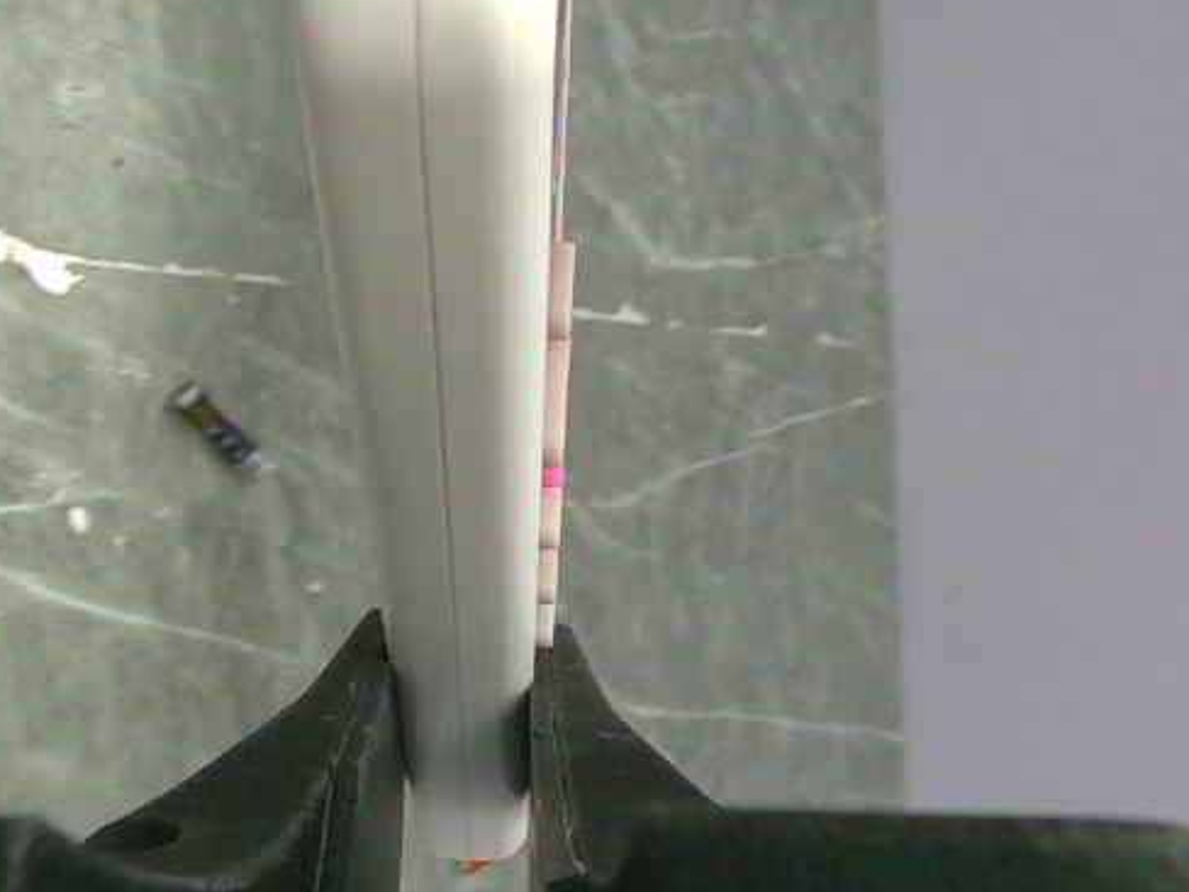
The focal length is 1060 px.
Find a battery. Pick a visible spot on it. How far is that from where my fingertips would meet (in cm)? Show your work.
Where the fingertips would meet: pixel (472, 635), depth: about 14.9 cm
Battery: pixel (188, 403), depth: about 36.4 cm
Forward = object depth - fingertip depth = 36.4 - 14.9 = 21.5 cm
Right of the fingertips: about -10.6 cm
Down from the fingertips: about -5.3 cm
Distance = sqrt(forward^2 + right^2 + down^2) = sqrt(21.5^2 + (-10.6)^2 + (-5.3)^2) = 24.5 cm
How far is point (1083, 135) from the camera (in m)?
0.65
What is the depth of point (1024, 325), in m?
0.68
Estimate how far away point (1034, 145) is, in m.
0.67
